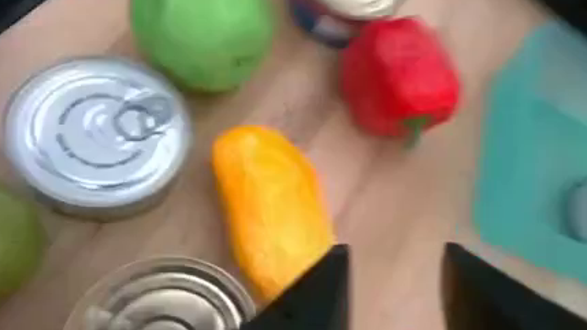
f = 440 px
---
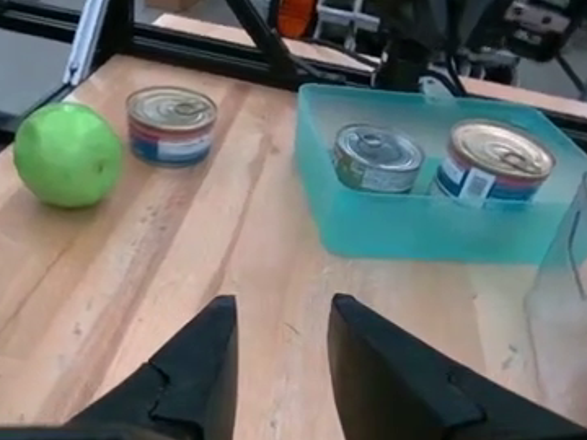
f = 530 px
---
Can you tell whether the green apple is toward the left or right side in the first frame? left
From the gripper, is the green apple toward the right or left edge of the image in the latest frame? left
